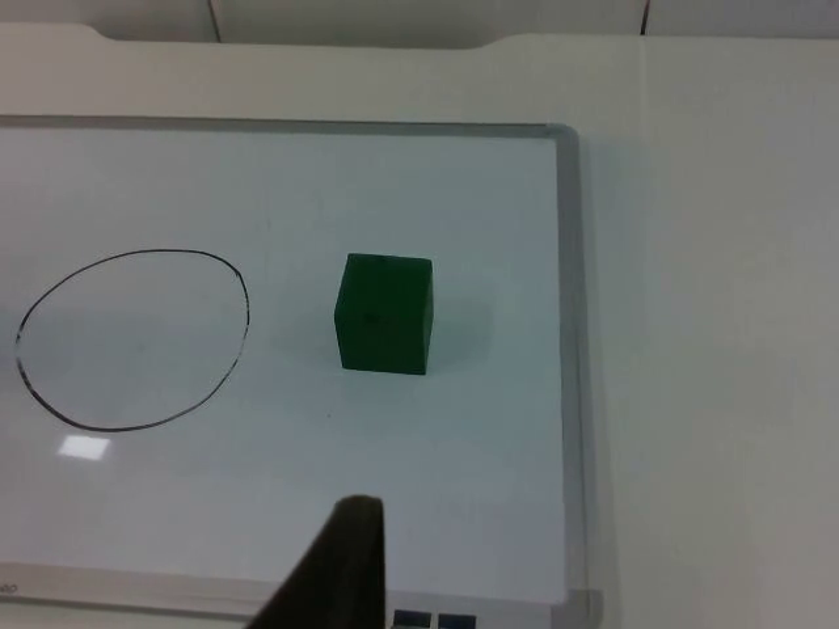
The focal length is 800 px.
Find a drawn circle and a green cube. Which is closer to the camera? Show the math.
Drawn circle: at (133, 341), depth ≈ 49.8 cm
Green cube: at (386, 295), depth ≈ 44.1 cm
Comparison: 44.1 < 49.8
Closer: green cube
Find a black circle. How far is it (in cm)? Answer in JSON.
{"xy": [140, 252], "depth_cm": 55.0}
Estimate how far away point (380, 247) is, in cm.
54.2
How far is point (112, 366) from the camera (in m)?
0.486
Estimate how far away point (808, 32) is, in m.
0.701
